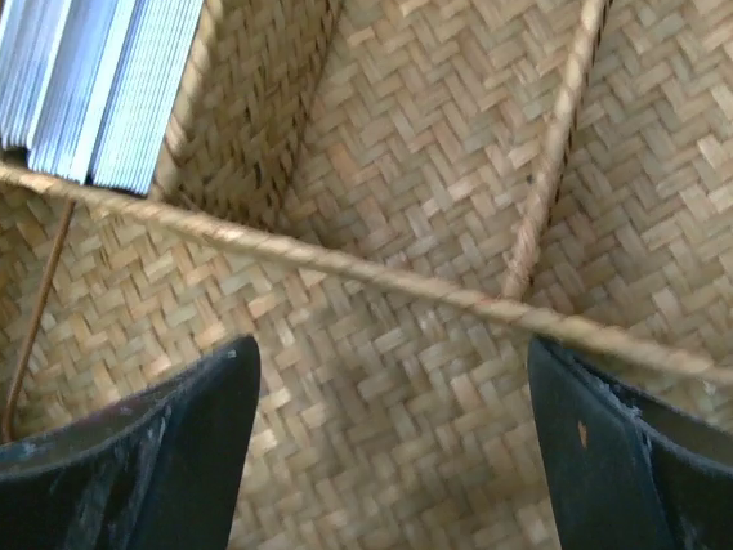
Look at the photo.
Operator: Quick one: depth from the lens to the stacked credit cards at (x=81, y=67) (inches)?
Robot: ~5.9 in.
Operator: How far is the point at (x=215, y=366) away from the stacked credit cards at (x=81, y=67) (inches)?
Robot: ~3.5 in.
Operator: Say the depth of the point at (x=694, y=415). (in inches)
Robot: ~5.8 in.
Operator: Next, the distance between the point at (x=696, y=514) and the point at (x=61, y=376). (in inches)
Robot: ~8.0 in.
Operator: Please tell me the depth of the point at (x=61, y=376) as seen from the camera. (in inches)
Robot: ~8.0 in.
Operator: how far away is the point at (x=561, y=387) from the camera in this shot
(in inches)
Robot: ~4.6 in.
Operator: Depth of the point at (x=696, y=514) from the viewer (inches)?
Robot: ~2.5 in.
